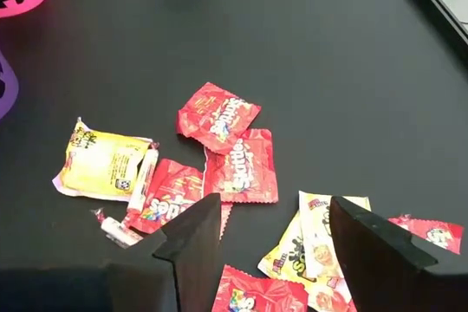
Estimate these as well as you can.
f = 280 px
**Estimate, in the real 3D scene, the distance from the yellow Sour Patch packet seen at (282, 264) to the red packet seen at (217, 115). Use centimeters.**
Around 16.2 cm, point to point.

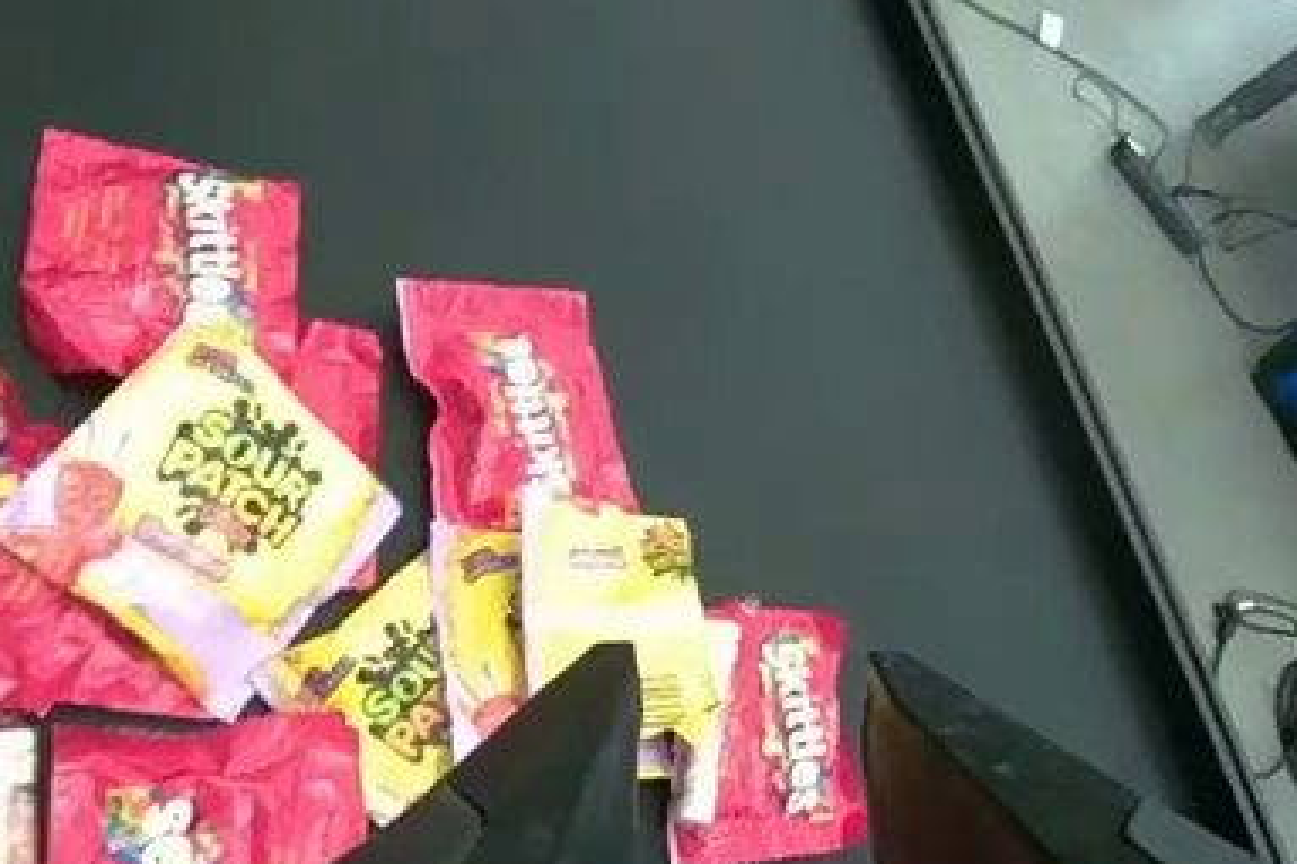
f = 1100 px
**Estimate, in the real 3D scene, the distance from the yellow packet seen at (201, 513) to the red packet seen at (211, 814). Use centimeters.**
Around 7.5 cm, point to point.

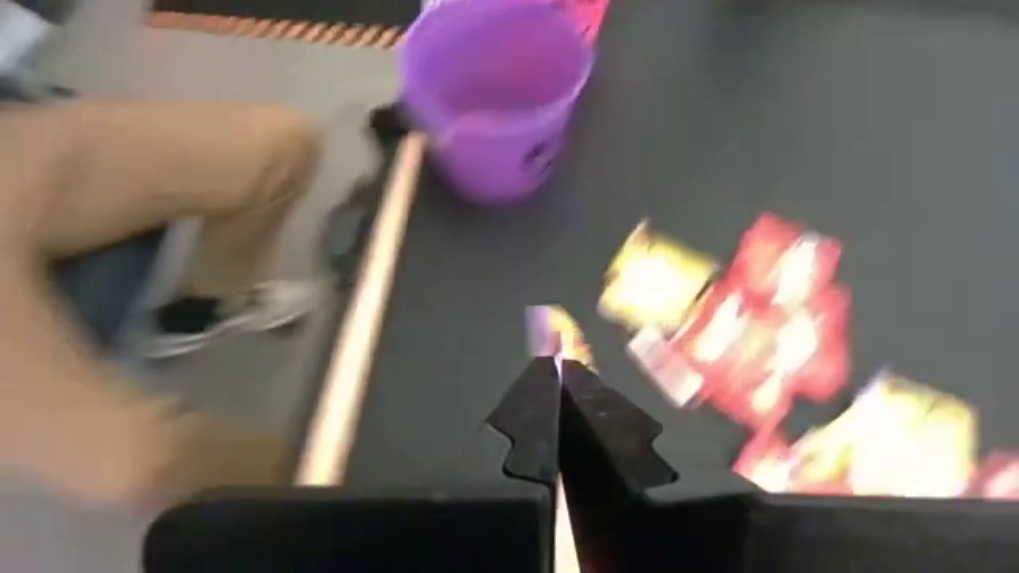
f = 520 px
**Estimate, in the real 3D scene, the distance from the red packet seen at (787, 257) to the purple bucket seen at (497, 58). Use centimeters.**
Around 30.6 cm, point to point.

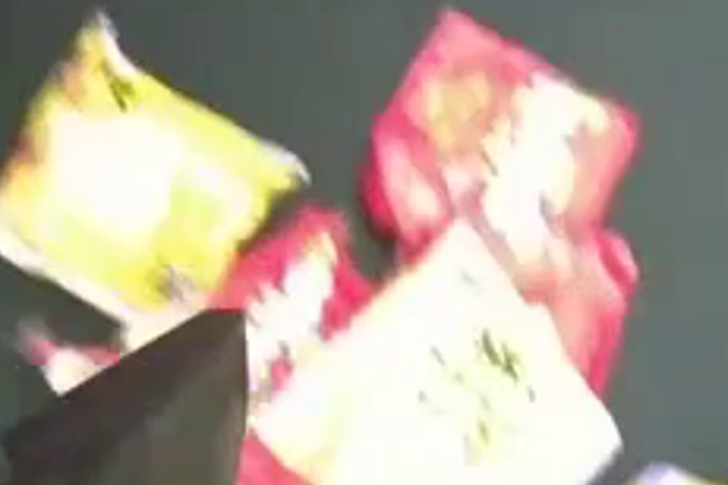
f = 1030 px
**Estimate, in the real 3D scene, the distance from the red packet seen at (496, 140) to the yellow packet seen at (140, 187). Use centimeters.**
Around 11.0 cm, point to point.

